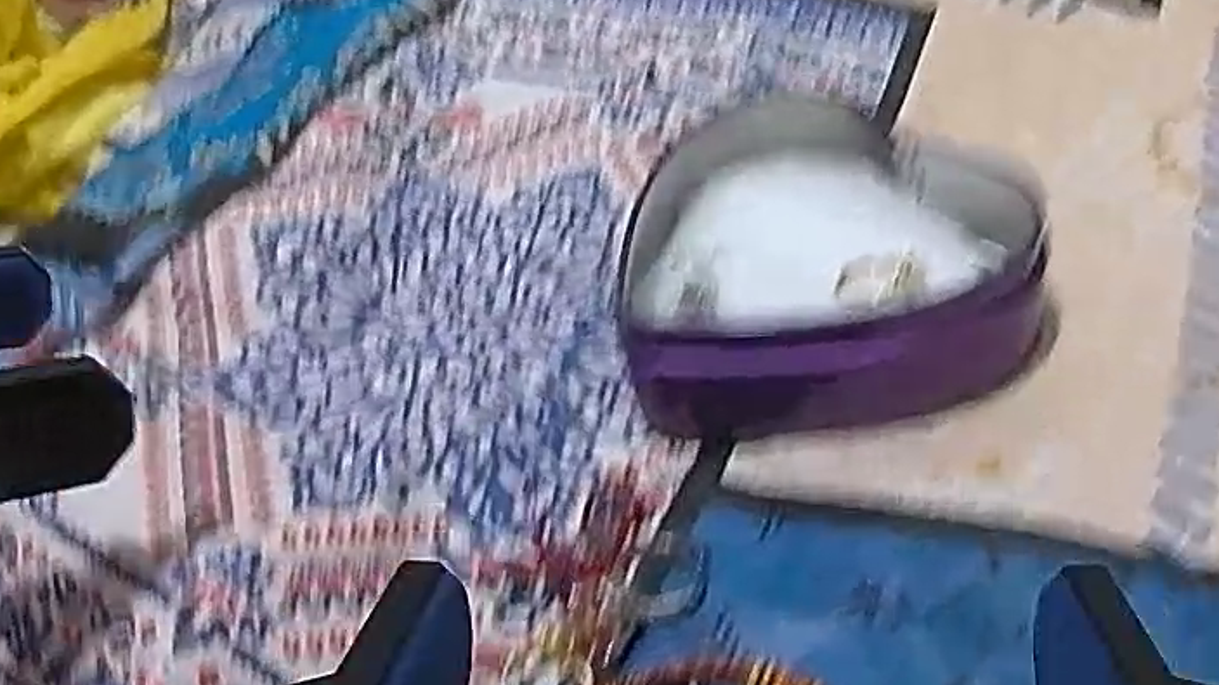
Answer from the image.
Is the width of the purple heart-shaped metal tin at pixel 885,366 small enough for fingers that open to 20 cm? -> Yes.
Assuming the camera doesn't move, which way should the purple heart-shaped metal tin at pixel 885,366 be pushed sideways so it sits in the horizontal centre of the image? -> left
